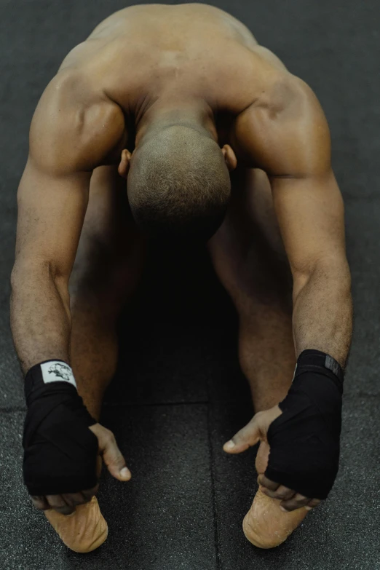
Q1. I'm curious how long the black hand wrap @ [308, 427] is.
A1. 17.0 cm

Q2. Do you know how wide the black hand wrap @ [308, 427] is?
A2. 8.3 cm

Q3. what is distance of the black hand wrap @ [308, 427] to the camera
A3. 117.3 cm

